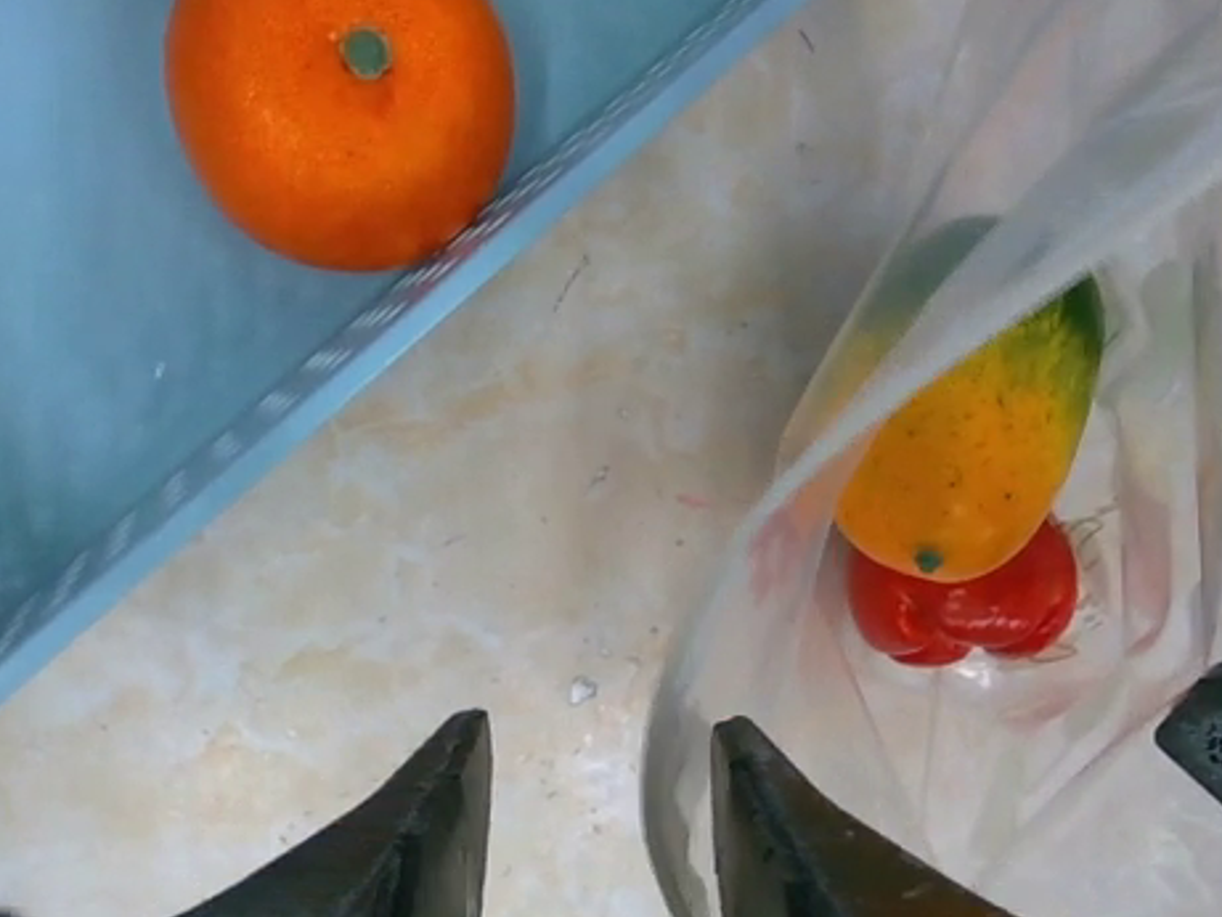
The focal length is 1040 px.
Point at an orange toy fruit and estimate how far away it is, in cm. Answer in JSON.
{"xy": [337, 99], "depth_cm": 21.4}
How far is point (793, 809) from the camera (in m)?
0.106
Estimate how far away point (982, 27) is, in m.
0.326
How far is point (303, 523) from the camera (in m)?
0.284
